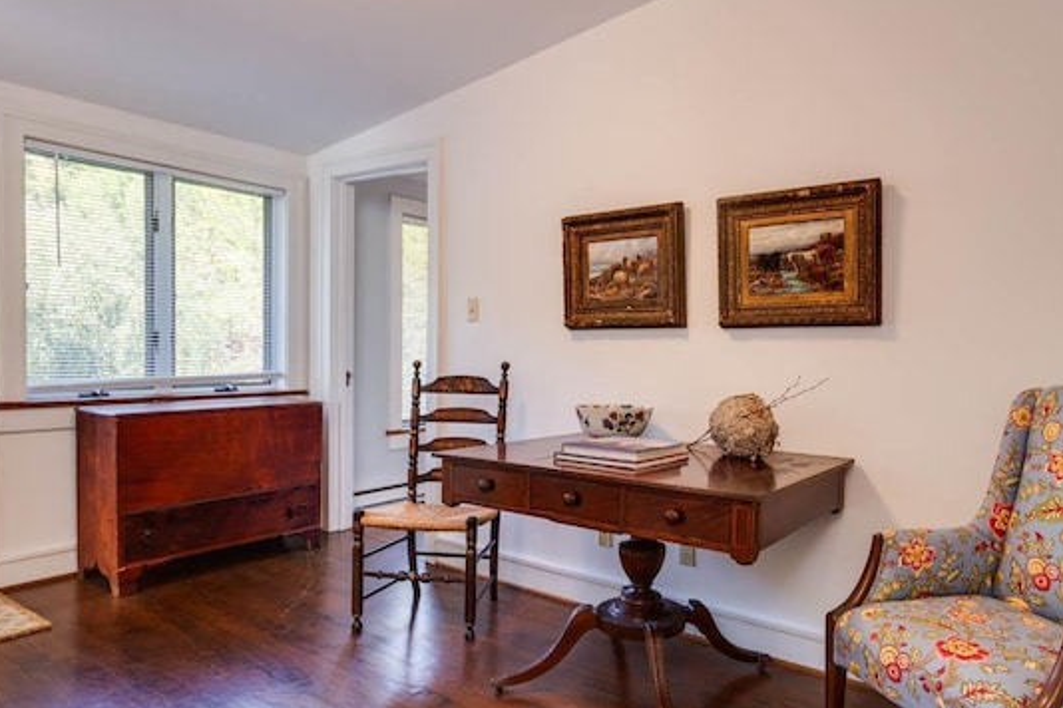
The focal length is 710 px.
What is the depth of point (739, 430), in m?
2.16
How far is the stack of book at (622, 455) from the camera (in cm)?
205.7
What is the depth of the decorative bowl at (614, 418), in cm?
254.1
